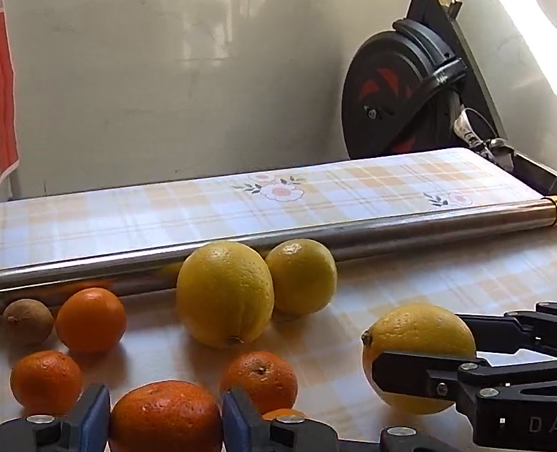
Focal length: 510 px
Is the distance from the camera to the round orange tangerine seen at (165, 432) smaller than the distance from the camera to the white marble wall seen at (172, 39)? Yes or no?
Yes
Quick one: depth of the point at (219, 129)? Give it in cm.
Around 151 cm
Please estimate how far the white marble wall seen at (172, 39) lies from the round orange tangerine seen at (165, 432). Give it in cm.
Around 134 cm
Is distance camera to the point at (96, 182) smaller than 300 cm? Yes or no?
Yes
